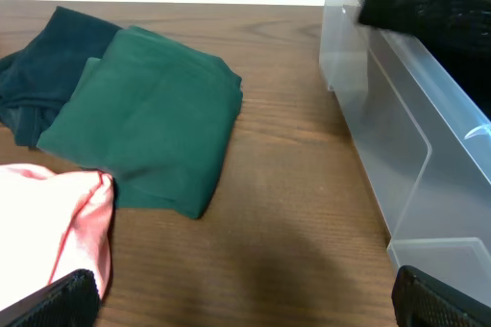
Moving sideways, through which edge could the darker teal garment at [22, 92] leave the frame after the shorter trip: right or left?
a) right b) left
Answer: b)
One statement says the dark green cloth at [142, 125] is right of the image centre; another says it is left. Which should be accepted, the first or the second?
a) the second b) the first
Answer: a)
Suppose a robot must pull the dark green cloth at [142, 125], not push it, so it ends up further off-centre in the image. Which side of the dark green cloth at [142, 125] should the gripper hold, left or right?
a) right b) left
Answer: b)
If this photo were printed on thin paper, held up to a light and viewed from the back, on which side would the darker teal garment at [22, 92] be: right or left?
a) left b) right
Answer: b)
